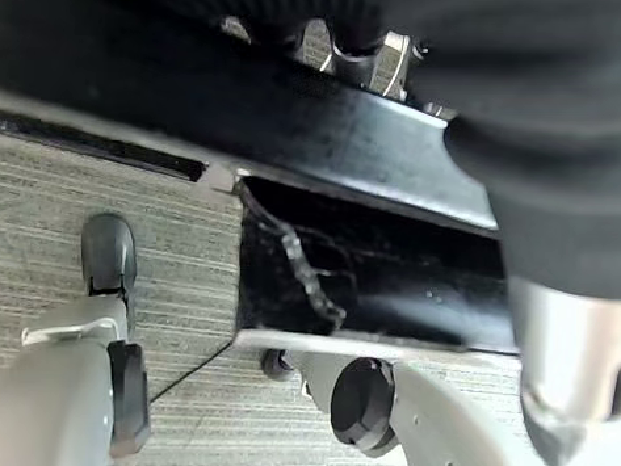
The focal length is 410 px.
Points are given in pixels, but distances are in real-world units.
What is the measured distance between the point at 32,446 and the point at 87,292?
438 mm

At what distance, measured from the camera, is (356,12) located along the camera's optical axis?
7.0 cm

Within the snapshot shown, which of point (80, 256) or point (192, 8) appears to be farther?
point (80, 256)

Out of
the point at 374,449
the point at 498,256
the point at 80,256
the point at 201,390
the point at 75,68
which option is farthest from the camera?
the point at 201,390

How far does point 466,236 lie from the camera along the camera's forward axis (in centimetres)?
10.4

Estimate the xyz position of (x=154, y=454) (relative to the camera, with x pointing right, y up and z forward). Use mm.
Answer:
(-253, -363, 702)

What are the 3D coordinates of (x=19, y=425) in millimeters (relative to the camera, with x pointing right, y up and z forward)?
(-156, -104, 236)

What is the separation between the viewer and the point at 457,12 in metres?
0.05

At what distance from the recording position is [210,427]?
71.9 cm

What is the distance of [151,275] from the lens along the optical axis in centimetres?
64.6

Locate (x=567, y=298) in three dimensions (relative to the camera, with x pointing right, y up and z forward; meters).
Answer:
(0.039, -0.010, 0.060)

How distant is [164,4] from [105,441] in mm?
276

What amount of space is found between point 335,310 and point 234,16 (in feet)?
0.20

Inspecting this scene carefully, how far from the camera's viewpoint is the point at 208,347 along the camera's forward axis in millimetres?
691

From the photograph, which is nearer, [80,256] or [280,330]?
[280,330]

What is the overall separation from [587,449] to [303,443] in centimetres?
78.3

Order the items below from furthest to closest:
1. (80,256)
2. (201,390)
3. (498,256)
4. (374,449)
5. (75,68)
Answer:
1. (201,390)
2. (80,256)
3. (374,449)
4. (498,256)
5. (75,68)

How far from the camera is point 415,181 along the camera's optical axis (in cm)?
8.5

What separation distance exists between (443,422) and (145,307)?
1.582 ft

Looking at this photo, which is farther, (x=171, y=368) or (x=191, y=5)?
(x=171, y=368)

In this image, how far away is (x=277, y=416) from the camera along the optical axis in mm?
749

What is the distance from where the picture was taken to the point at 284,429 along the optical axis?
758 mm

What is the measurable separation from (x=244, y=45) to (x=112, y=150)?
10.0 cm
